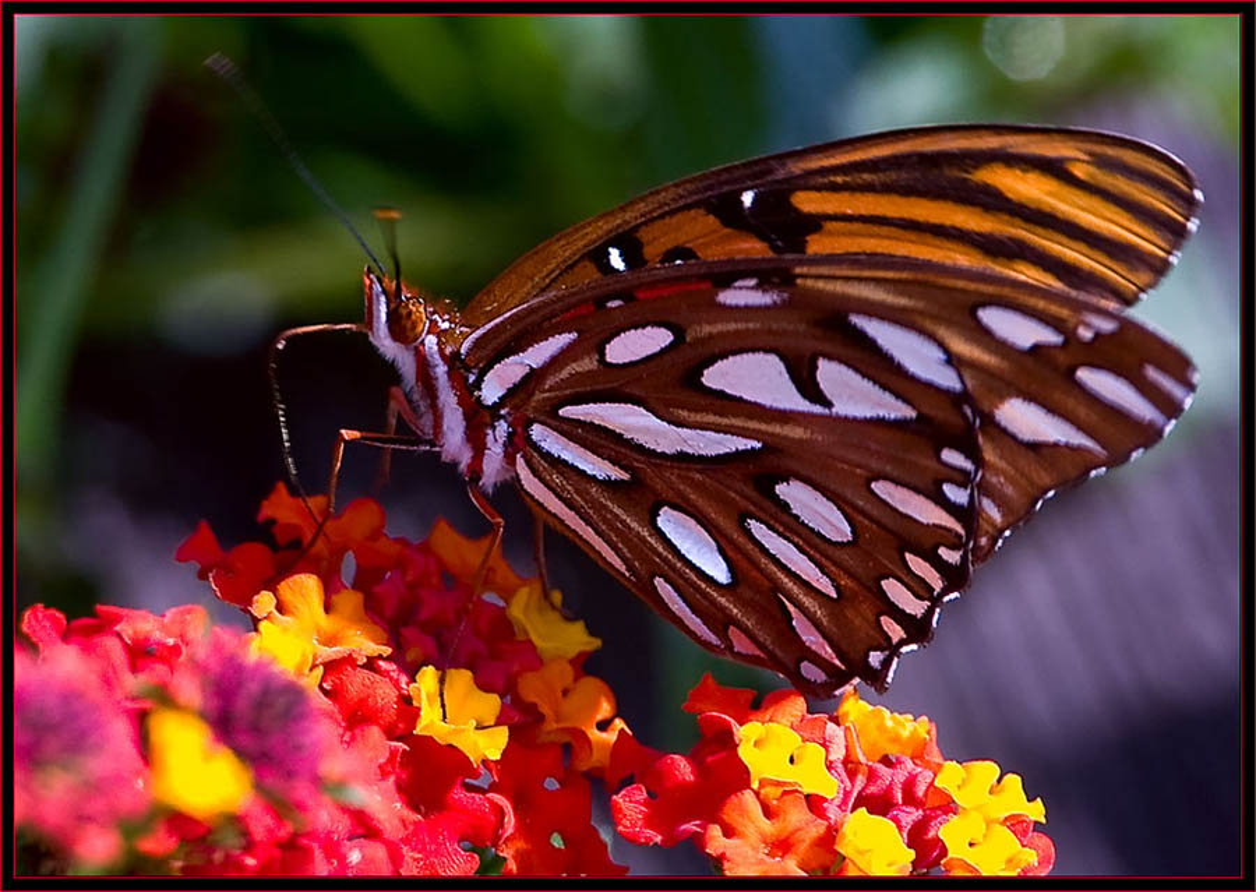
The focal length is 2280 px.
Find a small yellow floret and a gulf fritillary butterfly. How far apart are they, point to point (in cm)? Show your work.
Small yellow floret: pixel (194, 767), depth ≈ 10.8 cm
Gulf fritillary butterfly: pixel (818, 377), depth ≈ 14.1 cm
Gap in the image plane ≈ 3.8 cm
Depth gap = 14.1 - 10.8 = 3.3 cm
Straight-line distance = sqrt(gap in the image plane^2 + depth gap^2) = sqrt(3.8^2 + 3.3^2) = 5.0 cm
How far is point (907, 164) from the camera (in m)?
0.141
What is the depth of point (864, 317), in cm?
13.7
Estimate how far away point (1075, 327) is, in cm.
13.1
